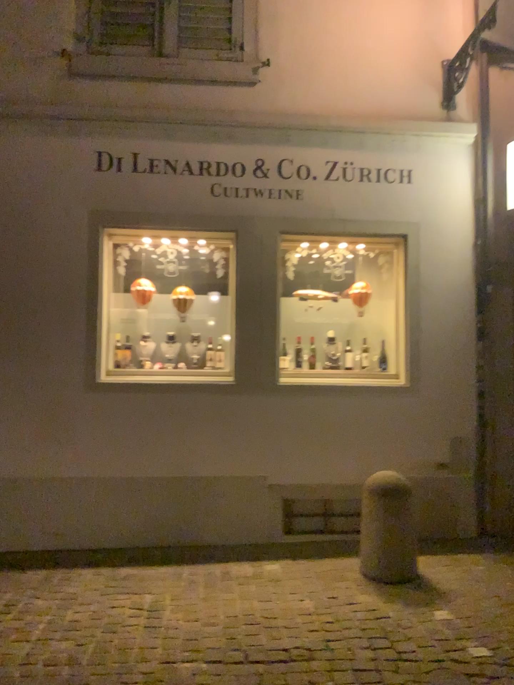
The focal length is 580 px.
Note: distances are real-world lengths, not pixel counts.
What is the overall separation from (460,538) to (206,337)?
2620 mm

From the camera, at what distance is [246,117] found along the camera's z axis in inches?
187

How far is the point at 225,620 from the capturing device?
10.6 ft

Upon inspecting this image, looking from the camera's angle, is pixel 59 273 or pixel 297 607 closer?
pixel 297 607

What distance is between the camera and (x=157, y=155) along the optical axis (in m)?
4.66

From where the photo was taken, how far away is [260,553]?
167 inches

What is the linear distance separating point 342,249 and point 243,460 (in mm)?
1909

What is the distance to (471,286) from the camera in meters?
4.72

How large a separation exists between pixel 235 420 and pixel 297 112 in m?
2.59

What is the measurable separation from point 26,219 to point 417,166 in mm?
3212

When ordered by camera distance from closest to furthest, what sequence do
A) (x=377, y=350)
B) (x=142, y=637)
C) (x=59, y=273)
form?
(x=142, y=637), (x=59, y=273), (x=377, y=350)

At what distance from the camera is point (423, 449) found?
4.68 metres

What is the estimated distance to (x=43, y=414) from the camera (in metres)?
4.50

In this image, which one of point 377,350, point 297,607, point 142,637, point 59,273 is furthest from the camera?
point 377,350

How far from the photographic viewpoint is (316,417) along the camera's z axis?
183 inches

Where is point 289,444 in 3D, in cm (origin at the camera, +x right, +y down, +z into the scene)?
(27, 88, 462)

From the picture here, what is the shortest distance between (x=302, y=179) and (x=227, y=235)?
77cm

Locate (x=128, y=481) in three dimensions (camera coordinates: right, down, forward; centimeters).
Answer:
(-100, 115, 450)

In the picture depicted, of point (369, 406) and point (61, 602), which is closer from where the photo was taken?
point (61, 602)

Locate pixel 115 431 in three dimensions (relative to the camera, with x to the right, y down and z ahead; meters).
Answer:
(-1.11, 0.76, 4.53)

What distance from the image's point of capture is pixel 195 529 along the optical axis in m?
4.53

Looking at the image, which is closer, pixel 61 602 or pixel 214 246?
pixel 61 602

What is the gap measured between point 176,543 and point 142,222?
256cm
